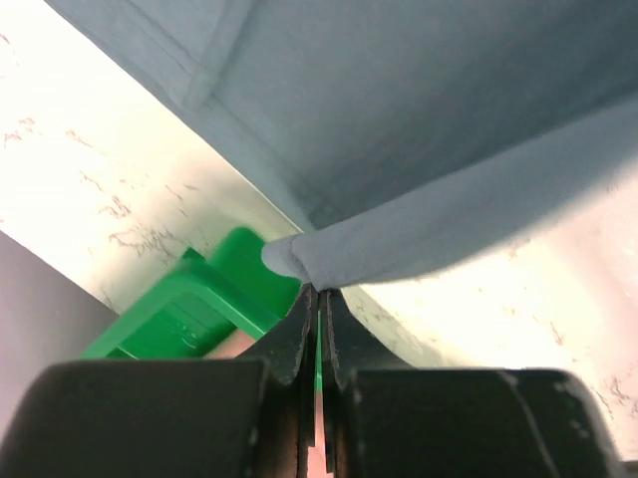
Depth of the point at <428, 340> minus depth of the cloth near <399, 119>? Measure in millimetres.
~82 mm
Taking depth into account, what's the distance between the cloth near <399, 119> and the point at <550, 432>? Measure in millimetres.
~155 mm
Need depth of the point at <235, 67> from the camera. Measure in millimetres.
~172 mm
